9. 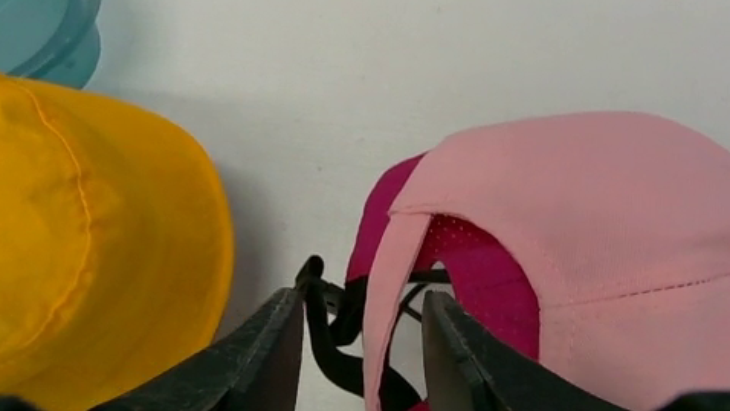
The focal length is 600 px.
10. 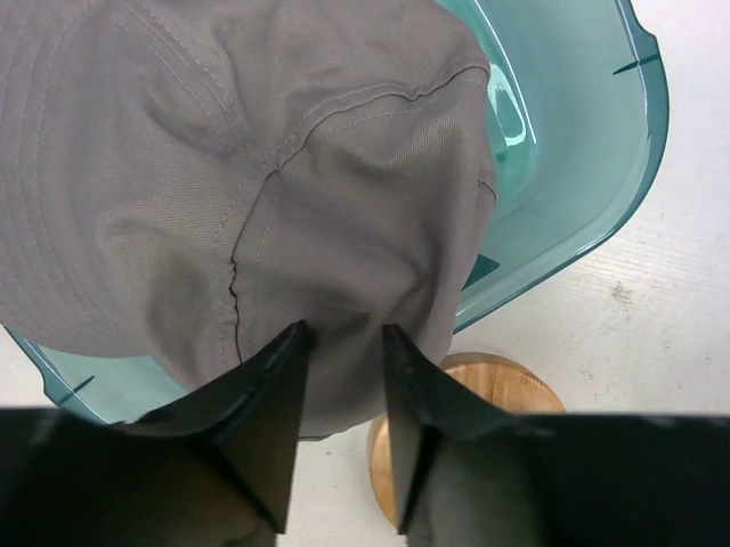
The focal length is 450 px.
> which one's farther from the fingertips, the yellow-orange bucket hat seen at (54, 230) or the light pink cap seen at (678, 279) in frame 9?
the yellow-orange bucket hat
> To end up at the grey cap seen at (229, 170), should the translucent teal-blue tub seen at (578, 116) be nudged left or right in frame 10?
left
